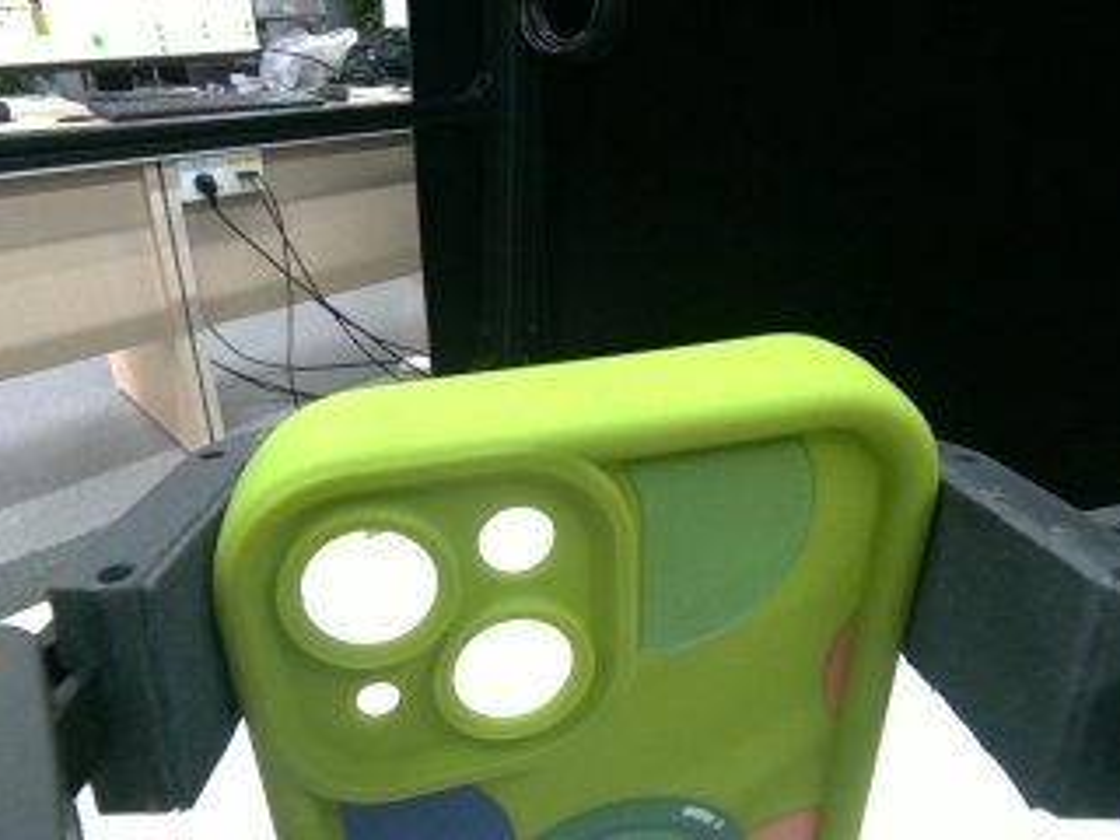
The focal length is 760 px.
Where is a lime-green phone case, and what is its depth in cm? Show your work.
Location: (568, 561)
Edge pixels: (218, 588), (911, 588)
Size in the image = 911 - 218 = 693 px
Real size ≈ 7.5 cm
Depth = focal length · real size / size in the image = 760 · 7.5 / 693 = 8.2 cm
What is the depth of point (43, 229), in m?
1.345
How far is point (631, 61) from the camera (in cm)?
119.1
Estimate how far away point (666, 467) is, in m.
0.077
